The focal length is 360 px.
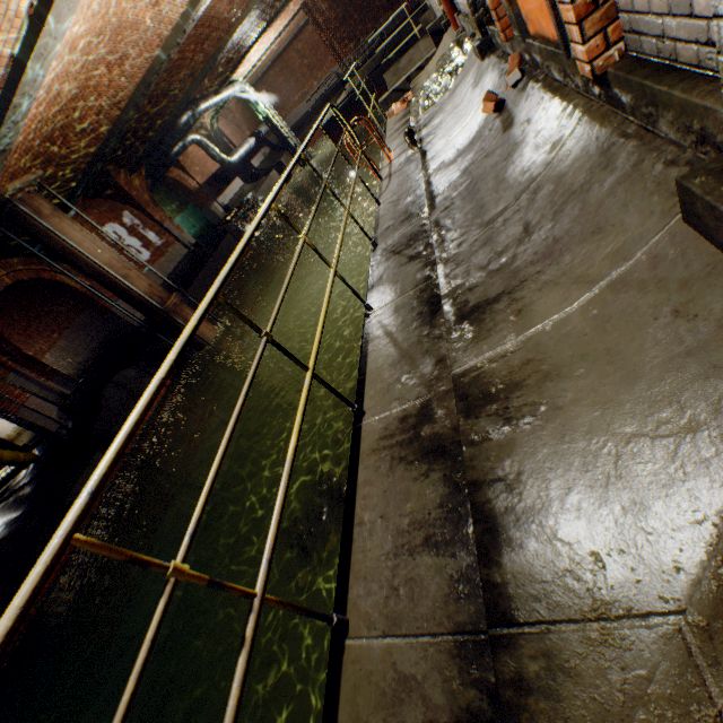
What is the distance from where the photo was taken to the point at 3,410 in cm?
1043

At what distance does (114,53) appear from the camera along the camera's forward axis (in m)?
7.86

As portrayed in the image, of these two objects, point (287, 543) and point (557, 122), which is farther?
point (287, 543)

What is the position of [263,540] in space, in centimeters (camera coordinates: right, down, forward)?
(-280, 513, 1036)

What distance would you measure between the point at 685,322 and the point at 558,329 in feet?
1.71

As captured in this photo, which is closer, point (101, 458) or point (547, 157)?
point (547, 157)

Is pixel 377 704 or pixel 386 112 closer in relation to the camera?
pixel 377 704

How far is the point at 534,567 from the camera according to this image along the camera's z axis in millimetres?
1294

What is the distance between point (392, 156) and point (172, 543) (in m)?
11.5

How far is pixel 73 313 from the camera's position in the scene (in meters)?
15.2

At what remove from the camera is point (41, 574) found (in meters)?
1.00

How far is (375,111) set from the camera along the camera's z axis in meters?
20.0

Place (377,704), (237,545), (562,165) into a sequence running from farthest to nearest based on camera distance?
(237,545) → (562,165) → (377,704)

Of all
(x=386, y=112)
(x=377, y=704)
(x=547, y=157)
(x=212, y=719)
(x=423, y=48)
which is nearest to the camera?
(x=377, y=704)

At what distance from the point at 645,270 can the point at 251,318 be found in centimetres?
1651

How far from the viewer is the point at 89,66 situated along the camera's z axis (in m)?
7.56

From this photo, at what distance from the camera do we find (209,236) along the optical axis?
898 inches

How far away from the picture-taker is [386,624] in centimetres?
163

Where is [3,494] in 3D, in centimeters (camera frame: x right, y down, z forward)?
(-1360, 505, 1375)

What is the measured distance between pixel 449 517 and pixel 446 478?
20 centimetres

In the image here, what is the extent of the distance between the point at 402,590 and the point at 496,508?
61 centimetres

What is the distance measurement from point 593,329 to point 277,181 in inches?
1030

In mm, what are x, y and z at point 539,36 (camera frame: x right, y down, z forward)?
(1404, -2562, 2852)
